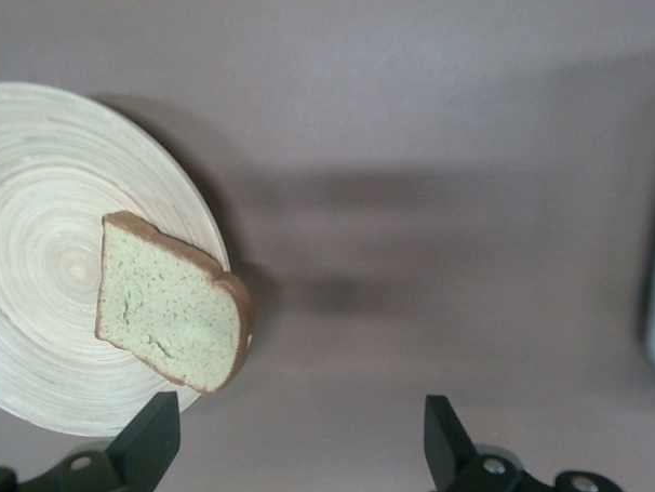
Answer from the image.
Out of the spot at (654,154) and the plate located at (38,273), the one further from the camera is the plate located at (38,273).
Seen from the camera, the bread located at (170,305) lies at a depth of 12.9 in.
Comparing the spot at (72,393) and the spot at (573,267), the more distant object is the spot at (72,393).
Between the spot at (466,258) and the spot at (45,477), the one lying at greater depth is the spot at (466,258).
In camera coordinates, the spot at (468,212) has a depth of 12.7 in.
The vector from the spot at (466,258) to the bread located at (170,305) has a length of 9.3 in.
